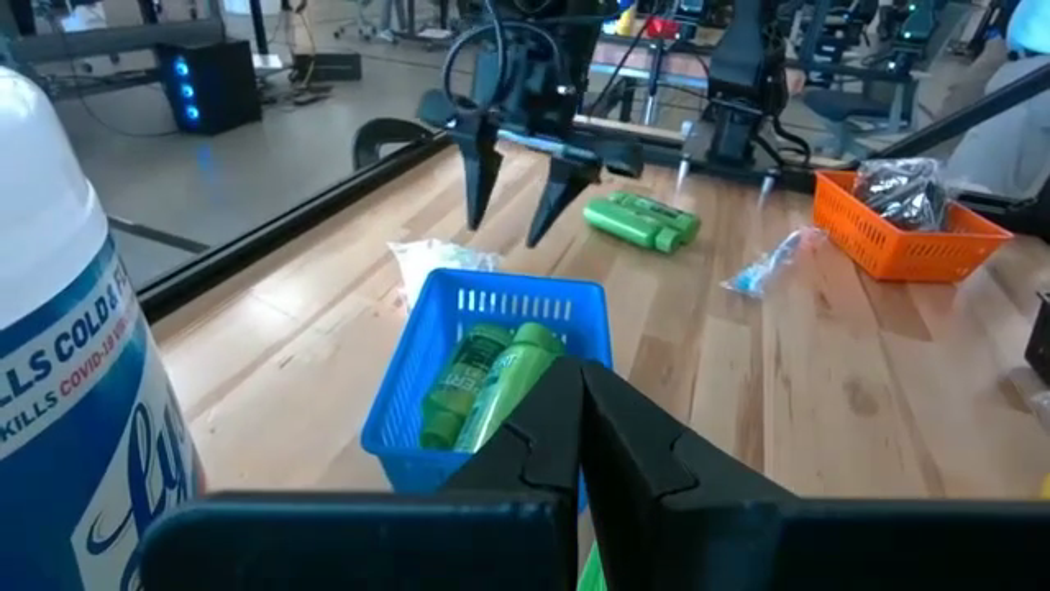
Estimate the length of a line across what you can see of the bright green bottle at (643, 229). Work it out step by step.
Actual size ≈ 9.9 cm
Edge pixels: (586, 208), (680, 244)
Size in pixels = √((680 − 586)² + (244 − 208)²) = 101 px
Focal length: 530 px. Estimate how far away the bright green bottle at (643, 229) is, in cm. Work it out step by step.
Distance = focal length × actual size ÷ size in pixels = 530 × 9.9 ÷ 101 = 52.0 cm
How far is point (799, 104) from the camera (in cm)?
368.2
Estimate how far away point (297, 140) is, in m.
3.414
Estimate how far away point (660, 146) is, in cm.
76.2
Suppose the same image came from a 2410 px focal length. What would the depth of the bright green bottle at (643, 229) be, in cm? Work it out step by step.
Distance = focal length × actual size ÷ size in pixels = 2410 × 9.9 ÷ 101 = 236.2 cm
